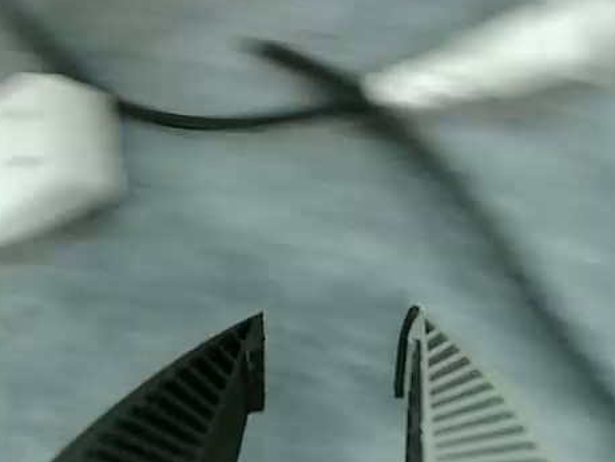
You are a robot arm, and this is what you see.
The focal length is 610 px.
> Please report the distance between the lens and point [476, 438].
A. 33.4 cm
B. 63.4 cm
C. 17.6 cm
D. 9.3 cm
D. 9.3 cm
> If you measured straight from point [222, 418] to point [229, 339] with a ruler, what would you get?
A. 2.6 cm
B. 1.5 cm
A. 2.6 cm
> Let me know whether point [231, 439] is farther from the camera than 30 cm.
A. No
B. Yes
A. No
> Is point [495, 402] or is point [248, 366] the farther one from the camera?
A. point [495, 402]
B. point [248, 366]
B. point [248, 366]
